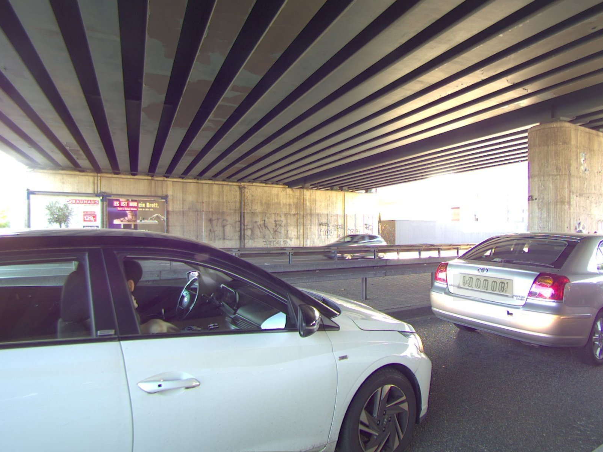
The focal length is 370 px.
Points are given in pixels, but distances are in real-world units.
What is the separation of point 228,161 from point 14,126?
37.2 ft

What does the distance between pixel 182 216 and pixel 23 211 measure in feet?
29.3

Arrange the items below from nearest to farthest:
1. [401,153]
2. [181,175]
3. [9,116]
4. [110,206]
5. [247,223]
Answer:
[9,116] → [401,153] → [110,206] → [247,223] → [181,175]

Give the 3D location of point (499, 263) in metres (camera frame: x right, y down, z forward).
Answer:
(2.32, 0.43, 4.47)

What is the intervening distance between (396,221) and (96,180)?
87.6ft

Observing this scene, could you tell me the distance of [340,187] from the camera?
33089 millimetres

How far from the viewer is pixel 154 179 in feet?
78.9

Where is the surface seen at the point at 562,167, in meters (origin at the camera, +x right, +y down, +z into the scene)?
(8.49, -1.83, 12.53)

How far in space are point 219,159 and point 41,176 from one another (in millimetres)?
10294

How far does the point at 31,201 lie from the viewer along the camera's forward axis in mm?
20320

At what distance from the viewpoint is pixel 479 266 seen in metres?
4.57

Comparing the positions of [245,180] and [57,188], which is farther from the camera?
[245,180]

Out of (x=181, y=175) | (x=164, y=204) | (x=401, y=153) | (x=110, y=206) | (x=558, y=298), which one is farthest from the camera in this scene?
(x=181, y=175)

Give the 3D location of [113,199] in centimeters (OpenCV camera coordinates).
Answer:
(-1175, -160, 2266)

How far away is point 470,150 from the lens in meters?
19.0

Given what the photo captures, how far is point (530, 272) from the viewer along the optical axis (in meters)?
4.16

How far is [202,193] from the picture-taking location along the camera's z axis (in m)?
25.9

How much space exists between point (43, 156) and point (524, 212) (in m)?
22.3

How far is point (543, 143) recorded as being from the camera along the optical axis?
1262 cm

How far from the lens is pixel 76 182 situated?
21612mm

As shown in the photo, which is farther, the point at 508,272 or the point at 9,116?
the point at 9,116

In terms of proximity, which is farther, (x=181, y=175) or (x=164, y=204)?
(x=181, y=175)

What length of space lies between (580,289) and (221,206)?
24.1 metres
